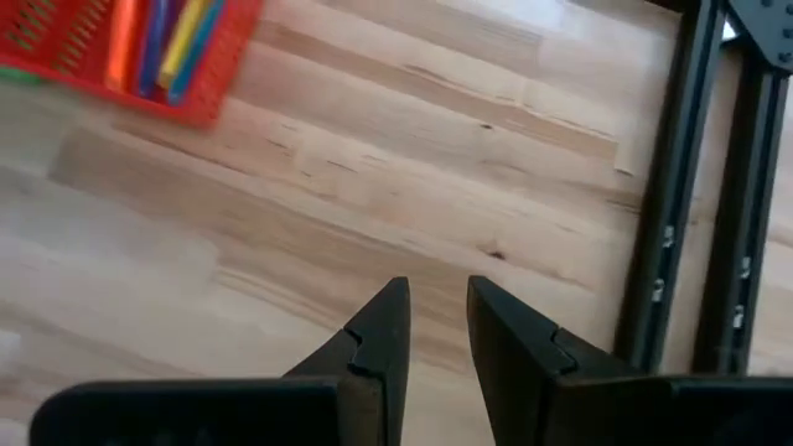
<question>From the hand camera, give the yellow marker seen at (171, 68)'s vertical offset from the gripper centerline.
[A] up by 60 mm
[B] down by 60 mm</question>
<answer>A</answer>
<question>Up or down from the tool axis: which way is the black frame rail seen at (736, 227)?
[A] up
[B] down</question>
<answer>B</answer>
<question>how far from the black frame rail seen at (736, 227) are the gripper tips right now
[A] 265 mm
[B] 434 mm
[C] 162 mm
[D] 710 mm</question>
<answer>A</answer>
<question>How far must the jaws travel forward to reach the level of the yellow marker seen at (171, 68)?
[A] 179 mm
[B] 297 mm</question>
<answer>A</answer>
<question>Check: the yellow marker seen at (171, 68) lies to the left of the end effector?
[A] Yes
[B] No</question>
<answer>A</answer>
